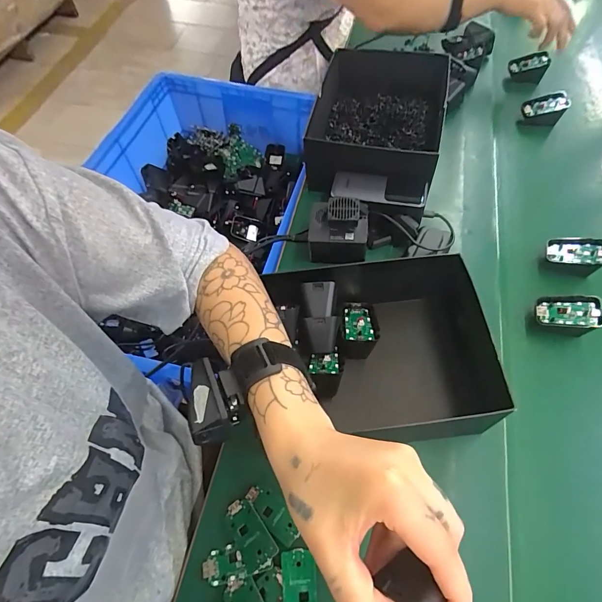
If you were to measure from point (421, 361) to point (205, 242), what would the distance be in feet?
0.94

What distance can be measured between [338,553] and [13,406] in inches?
7.14

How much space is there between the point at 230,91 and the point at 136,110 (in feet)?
0.67

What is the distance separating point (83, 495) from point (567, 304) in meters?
0.52

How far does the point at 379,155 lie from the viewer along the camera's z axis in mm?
512

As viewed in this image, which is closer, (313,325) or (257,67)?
(313,325)

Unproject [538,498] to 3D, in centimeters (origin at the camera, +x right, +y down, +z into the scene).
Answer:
(27.3, 22.7, 38.0)

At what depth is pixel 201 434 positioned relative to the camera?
26.5 cm

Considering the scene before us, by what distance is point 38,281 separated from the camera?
222 mm

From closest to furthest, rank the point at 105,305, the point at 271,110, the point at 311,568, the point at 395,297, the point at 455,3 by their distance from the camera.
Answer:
the point at 105,305 → the point at 311,568 → the point at 395,297 → the point at 455,3 → the point at 271,110

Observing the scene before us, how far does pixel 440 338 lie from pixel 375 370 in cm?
9.1

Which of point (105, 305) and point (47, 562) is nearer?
point (47, 562)

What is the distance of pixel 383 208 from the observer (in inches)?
19.91

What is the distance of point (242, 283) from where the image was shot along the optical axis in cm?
32.3

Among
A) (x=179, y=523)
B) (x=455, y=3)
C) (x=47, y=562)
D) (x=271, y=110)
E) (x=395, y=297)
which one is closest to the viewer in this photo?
(x=47, y=562)

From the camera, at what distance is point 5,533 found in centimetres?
18.2

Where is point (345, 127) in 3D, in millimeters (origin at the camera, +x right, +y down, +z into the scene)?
(80, -289, 648)

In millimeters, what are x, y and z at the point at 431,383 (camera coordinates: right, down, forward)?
(160, 102, 426)

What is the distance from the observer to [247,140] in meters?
0.92

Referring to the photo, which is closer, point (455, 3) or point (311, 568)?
point (311, 568)

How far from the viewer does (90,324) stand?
0.879ft

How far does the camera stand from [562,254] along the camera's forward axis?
48.9 centimetres

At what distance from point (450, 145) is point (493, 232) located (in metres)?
0.22
